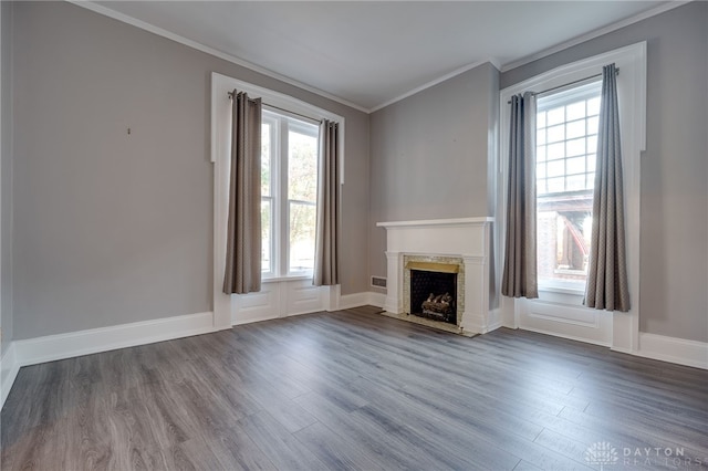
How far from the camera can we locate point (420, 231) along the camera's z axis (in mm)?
4062

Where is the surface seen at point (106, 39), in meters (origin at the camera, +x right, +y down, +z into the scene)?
(-2.25, -1.78, 2.82)

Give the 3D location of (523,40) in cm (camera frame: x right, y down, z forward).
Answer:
(174, -200, 318)

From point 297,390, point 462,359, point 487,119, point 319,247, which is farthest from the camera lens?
point 319,247

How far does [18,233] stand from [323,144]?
3.17 metres

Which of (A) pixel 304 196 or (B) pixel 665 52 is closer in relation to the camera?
(B) pixel 665 52

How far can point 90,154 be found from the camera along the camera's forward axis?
8.96ft

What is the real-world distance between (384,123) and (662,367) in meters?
4.15

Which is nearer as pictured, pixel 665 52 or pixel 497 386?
pixel 497 386

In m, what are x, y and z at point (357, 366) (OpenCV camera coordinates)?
(0.03, 1.05, 2.49)

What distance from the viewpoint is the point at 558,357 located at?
269 cm

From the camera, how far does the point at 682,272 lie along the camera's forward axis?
259 centimetres

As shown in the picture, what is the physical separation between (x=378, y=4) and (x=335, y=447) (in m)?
3.29

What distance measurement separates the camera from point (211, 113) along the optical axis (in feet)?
11.1

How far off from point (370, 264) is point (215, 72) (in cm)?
328

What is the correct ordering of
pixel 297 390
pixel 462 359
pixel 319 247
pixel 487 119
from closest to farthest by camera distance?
pixel 297 390
pixel 462 359
pixel 487 119
pixel 319 247

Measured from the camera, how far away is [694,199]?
254 centimetres

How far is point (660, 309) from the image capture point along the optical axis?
8.76 feet

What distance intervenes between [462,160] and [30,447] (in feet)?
13.6

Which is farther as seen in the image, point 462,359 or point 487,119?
point 487,119

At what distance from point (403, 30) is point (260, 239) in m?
2.67

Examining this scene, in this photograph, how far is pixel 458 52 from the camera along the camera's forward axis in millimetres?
3418

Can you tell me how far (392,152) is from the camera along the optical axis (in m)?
4.68
